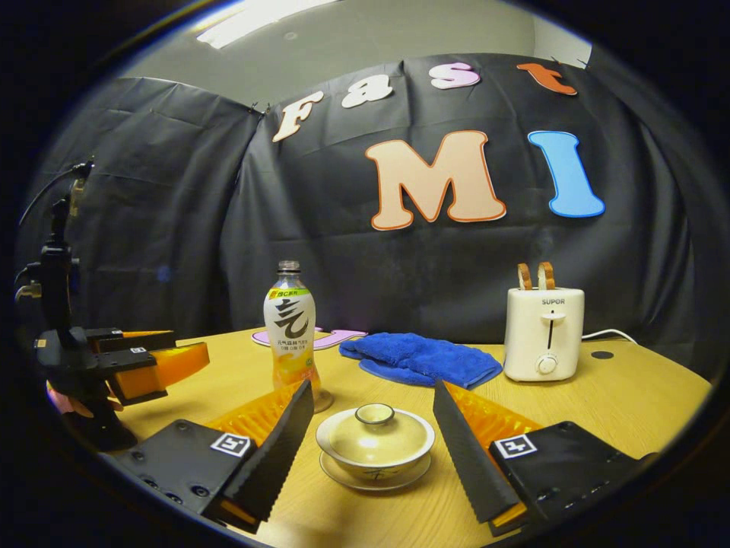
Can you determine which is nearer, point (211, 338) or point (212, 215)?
point (211, 338)

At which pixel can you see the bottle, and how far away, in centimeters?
(291,336), 26.4 centimeters

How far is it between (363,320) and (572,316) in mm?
629

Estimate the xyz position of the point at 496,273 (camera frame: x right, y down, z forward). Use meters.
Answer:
(0.355, -0.003, 0.596)

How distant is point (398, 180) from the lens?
0.698 meters

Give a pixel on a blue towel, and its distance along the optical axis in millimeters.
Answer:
(420, 358), 441 millimeters

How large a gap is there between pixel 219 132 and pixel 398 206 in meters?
1.038

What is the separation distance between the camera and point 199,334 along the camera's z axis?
0.858 meters

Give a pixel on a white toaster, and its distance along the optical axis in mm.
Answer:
[543, 336], 301 mm

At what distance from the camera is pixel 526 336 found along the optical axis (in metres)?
0.324

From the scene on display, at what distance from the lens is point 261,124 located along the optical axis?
38.45 inches

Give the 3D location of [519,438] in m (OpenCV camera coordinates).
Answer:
(0.055, 0.068, 0.056)

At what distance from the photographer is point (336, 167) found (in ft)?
2.619

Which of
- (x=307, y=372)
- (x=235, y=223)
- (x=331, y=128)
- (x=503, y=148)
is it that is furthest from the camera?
(x=235, y=223)

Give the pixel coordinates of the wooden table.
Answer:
(614, 403)

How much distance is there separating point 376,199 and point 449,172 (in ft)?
0.809

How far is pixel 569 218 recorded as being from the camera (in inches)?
18.23

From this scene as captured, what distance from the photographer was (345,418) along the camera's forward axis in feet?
0.554

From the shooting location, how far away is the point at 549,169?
47.9 centimetres

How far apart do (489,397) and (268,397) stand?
34.0 cm

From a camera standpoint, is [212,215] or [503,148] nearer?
[503,148]

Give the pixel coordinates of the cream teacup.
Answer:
[376, 457]
